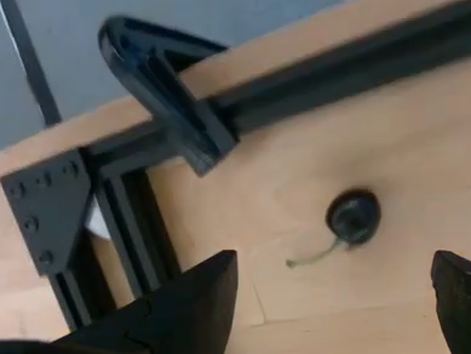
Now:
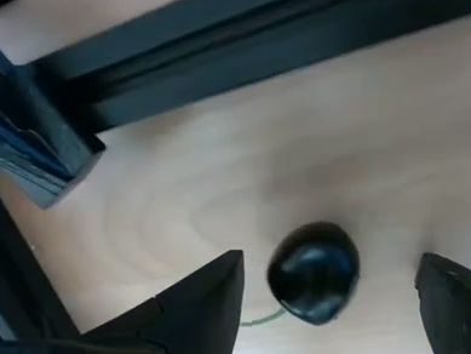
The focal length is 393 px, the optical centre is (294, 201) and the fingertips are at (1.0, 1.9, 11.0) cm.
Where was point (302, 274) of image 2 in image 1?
[345, 216]
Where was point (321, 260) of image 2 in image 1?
[356, 208]
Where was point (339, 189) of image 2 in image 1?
[366, 167]
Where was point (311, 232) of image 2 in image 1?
[350, 193]
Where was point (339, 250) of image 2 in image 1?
[368, 202]
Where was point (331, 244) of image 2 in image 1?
[362, 199]
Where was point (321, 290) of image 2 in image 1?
[357, 224]
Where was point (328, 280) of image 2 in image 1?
[361, 219]
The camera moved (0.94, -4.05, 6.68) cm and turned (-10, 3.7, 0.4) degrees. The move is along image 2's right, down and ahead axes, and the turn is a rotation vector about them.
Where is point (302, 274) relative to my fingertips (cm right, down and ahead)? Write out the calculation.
Same point in image 1: (345, 216)
Lens distortion: small
With the camera's turn undone = (345, 216) rotated by (10, -3.7, -0.4) degrees = (320, 147)
Parallax in y = 147 - 274 = -127 px
Pixels from centre = 147 - 201 = -54 px
Depth = (focal length * move down - pixels from centre * move ahead) / parallax = (393 * (-4.05) - (-54) * 6.68) / (-127) = (-1591.65 - (-360.72)) / (-127) = -1230.93 / (-127) = 9.7 cm
Right of the camera = (x - centre x) * depth / focal length = (302 - 294) * 9.7 / 393 = 0.2 cm
Down from the camera = (y - centre y) * depth / focal length = (274 - 201) * 9.7 / 393 = 1.8 cm
From the fingertips = (right, down, depth) - fingertips = (0.2, 1.8, 9.7) - (1.0, 1.9, 11.0) = (-0.8, -0.1, -1.3) cm
Is that point where the fingertips would close? yes
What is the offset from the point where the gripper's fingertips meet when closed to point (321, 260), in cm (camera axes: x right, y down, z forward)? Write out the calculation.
Same point in image 1: (356, 208)
Lens distortion: small
With the camera's turn undone = (356, 208) rotated by (10, -3.7, -0.4) degrees = (331, 139)
Parallax in y = 139 - 260 = -121 px
Pixels from centre = 139 - 201 = -62 px
Depth = (focal length * move down - pixels from centre * move ahead) / parallax = (393 * (-4.05) - (-62) * 6.68) / (-121) = (-1591.65 - (-414.16)) / (-121) = -1177.49 / (-121) = 9.7 cm
Right of the camera = (x - centre x) * depth / focal length = (321 - 294) * 9.7 / 393 = 0.7 cm
Down from the camera = (y - centre y) * depth / focal length = (260 - 201) * 9.7 / 393 = 1.5 cm
From the fingertips = (right, down, depth) - fingertips = (0.7, 1.5, 9.7) - (1.0, 1.9, 11.0) = (-0.3, -0.4, -1.3) cm
Is that point where the fingertips would close? yes
